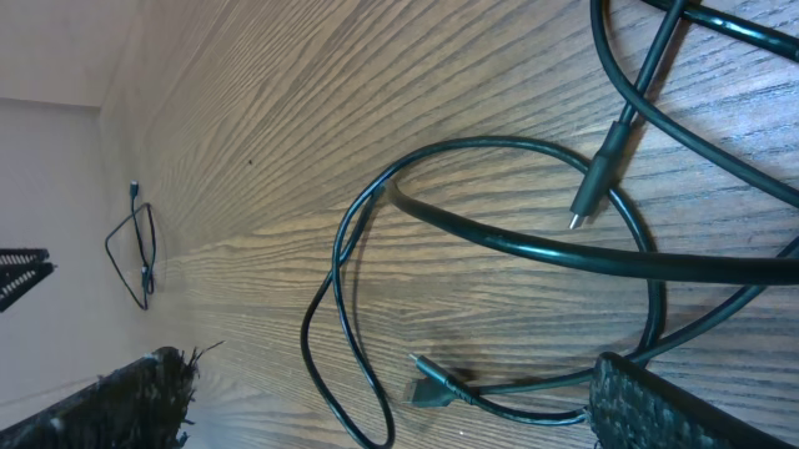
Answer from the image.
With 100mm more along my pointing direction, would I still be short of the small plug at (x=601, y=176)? No
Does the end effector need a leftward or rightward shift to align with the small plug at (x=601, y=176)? Right
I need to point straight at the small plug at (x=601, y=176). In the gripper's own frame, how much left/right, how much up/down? Right: 71mm and up: 27mm
